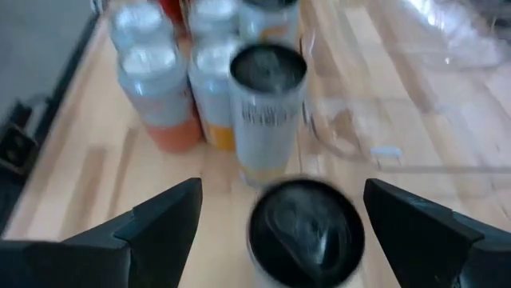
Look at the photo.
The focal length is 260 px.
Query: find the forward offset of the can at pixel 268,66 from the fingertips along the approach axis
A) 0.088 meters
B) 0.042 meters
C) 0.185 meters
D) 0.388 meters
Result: A) 0.088 meters
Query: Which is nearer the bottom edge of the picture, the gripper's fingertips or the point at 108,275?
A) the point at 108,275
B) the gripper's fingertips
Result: A) the point at 108,275
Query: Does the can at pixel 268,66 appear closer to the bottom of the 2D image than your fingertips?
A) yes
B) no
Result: B) no
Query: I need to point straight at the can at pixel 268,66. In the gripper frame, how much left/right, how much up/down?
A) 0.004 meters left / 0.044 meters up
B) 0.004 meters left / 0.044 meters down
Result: A) 0.004 meters left / 0.044 meters up
